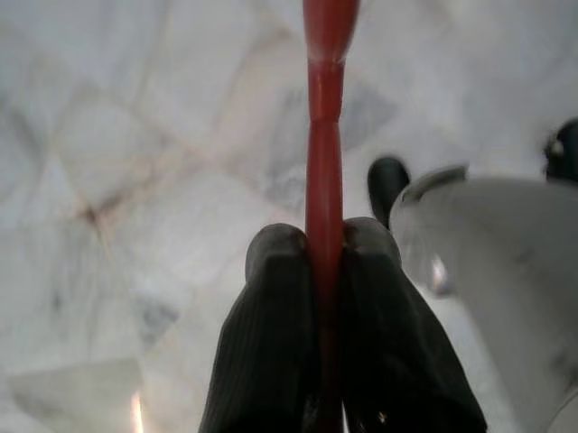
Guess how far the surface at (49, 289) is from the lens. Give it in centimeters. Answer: 72.3
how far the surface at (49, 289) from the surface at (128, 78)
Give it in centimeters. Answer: 43.8
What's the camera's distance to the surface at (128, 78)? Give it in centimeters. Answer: 63.7
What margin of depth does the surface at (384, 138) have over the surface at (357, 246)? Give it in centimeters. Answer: 52.7
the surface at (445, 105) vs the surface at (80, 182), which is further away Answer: surface at (80, 182)
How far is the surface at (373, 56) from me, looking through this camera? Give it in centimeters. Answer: 58.4
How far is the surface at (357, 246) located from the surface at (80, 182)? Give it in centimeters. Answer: 73.1
